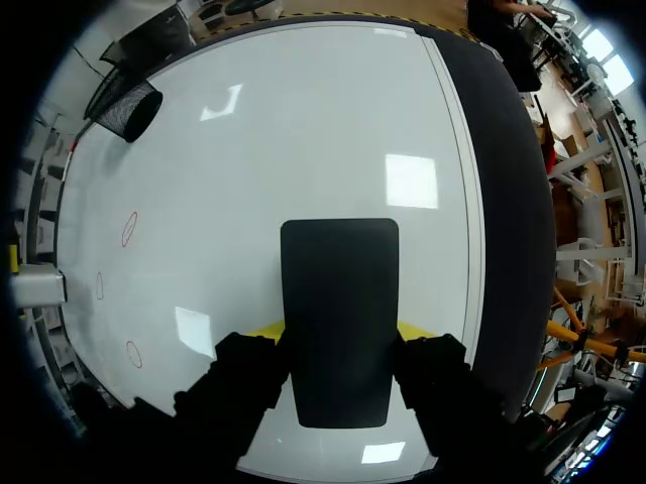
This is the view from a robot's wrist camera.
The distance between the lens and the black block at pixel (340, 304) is 3 inches.
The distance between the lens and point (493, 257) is 6 inches.
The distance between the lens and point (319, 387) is 3 inches.
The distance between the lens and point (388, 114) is 6 inches.
